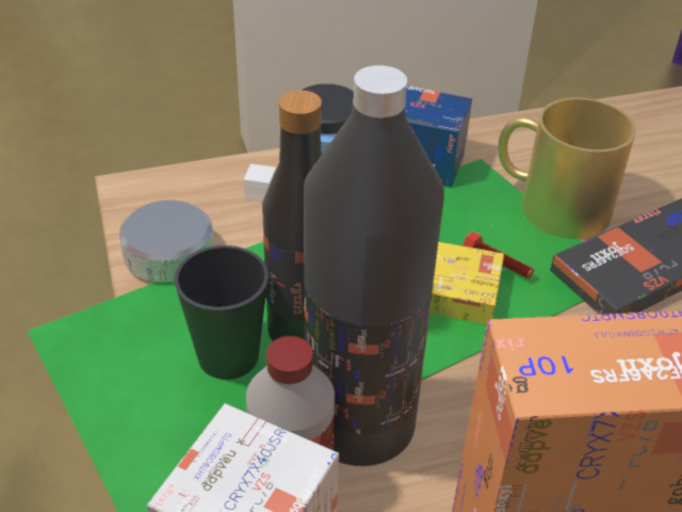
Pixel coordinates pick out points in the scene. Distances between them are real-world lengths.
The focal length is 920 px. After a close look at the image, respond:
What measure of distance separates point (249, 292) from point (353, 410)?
15.4cm

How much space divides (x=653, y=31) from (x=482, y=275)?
209.2cm

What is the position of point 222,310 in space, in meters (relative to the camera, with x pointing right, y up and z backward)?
(-0.089, -0.041, -0.688)

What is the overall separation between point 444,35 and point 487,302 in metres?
1.397

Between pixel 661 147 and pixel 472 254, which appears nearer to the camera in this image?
pixel 472 254

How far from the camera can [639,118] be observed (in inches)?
41.80

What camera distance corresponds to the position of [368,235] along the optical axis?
542 millimetres

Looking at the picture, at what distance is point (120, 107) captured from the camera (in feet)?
7.526

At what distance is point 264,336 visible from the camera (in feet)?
2.605

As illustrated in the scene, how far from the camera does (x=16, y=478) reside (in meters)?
1.490

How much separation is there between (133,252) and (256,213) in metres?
0.145

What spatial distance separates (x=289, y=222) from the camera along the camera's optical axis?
0.687m

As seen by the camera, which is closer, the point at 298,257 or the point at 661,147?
the point at 298,257

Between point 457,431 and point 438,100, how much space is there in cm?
37.1

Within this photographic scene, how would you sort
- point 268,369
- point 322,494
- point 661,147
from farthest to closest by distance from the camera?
point 661,147
point 268,369
point 322,494

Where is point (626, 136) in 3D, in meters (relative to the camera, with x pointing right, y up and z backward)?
(0.272, 0.114, -0.876)

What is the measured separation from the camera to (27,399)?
161.0 centimetres

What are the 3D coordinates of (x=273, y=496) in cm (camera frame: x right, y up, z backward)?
(-3.4, -12.1, -46.3)

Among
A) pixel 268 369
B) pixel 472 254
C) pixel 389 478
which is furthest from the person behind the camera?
pixel 472 254

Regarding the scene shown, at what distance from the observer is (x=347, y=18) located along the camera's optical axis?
1978mm

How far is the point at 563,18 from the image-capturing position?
8.827ft

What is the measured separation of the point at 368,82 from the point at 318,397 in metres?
0.213
